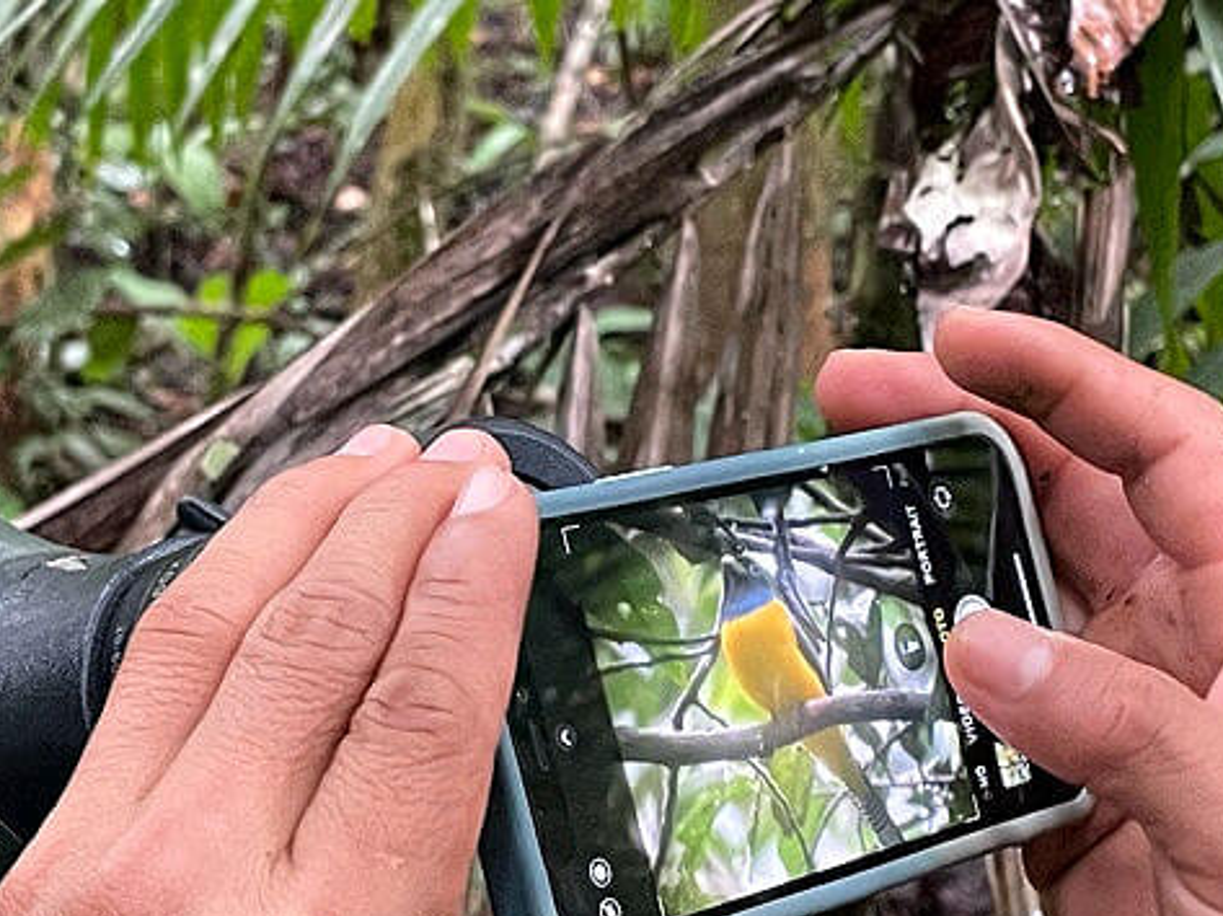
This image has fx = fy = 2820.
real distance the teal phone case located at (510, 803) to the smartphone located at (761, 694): 88 mm
